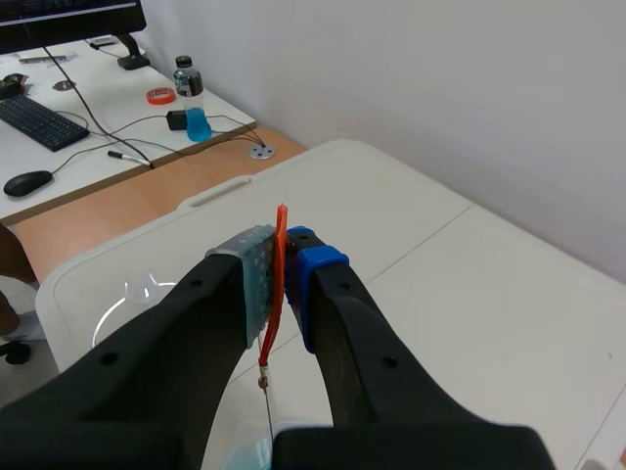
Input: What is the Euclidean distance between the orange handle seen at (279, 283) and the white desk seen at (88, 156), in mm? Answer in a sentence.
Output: The distance separating the orange handle seen at (279, 283) and the white desk seen at (88, 156) is roughly 1098 mm.
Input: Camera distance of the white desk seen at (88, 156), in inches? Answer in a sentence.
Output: The estimated depth of the white desk seen at (88, 156) from the camera is 39.9 in.
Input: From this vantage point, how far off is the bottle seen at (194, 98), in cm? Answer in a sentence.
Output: The bottle seen at (194, 98) is at a depth of 100.6 cm.
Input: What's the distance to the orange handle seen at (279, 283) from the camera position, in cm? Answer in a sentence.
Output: In this image, the depth of the orange handle seen at (279, 283) is roughly 12.3 cm.
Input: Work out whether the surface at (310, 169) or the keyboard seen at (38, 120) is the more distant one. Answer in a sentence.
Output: Seen from the camera, of the surface at (310, 169) and the keyboard seen at (38, 120) the further one is the keyboard seen at (38, 120).
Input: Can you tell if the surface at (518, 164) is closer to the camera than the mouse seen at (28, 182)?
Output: yep
